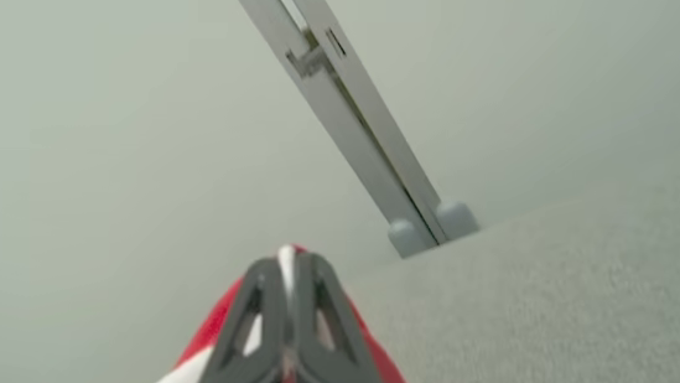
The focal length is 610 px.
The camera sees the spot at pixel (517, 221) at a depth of 19.0 inches.
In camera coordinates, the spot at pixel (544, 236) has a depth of 17.5 inches.
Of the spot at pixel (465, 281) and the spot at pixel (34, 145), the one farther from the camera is the spot at pixel (34, 145).
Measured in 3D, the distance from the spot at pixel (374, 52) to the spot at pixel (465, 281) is 13.8 inches.
